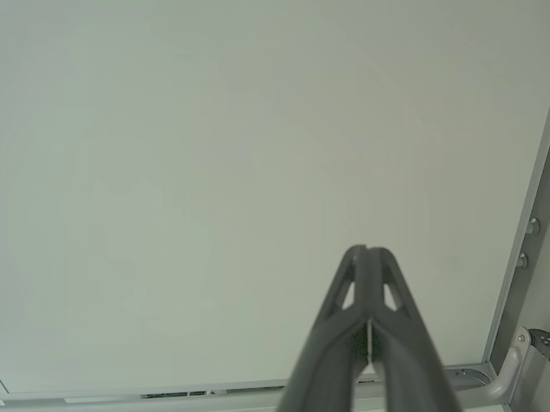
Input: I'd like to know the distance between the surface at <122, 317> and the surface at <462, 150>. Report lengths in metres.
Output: 0.774 metres
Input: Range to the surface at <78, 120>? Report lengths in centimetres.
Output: 71.4 centimetres
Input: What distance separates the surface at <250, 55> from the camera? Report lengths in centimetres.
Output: 64.8 centimetres
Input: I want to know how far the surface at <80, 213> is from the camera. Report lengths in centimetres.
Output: 79.9 centimetres
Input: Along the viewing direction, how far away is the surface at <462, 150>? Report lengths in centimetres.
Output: 67.8 centimetres
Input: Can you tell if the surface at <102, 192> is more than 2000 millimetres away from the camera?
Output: Nope
